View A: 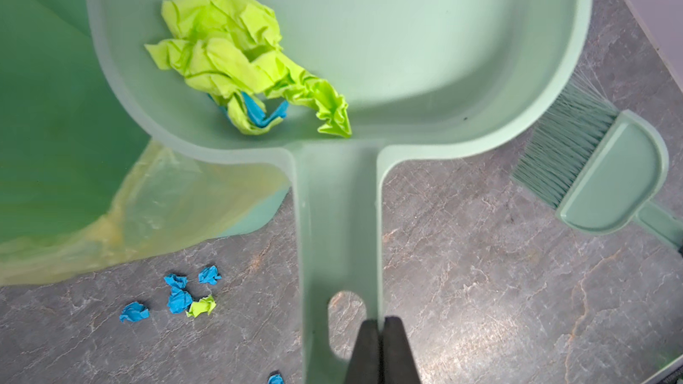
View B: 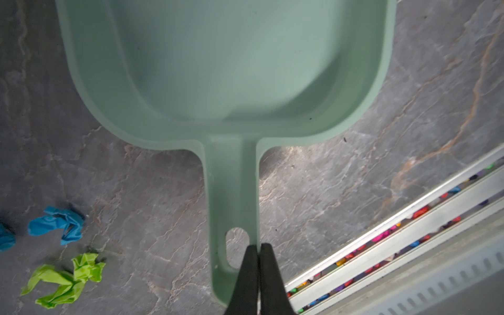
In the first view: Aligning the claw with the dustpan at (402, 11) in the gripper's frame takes 0.012 metres to the right and 0.090 metres up.
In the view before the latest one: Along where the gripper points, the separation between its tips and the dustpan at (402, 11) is 0.062 metres.
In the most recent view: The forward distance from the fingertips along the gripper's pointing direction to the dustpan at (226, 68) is 0.054 metres.
